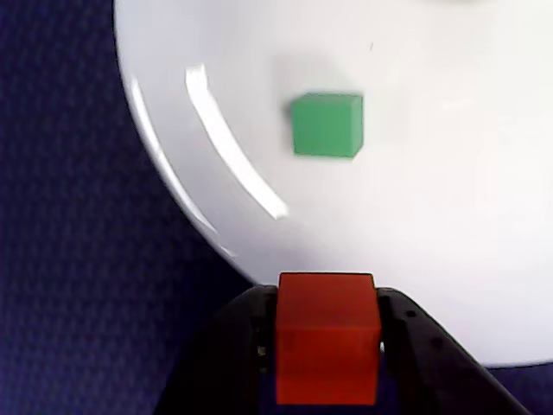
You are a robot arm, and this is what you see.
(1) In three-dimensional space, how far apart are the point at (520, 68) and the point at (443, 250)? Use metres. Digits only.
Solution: 0.079
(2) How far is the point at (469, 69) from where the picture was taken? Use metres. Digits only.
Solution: 0.159
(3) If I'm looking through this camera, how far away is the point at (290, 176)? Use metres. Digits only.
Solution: 0.193
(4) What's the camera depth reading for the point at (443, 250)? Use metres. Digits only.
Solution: 0.185
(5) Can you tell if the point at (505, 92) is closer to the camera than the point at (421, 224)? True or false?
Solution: True
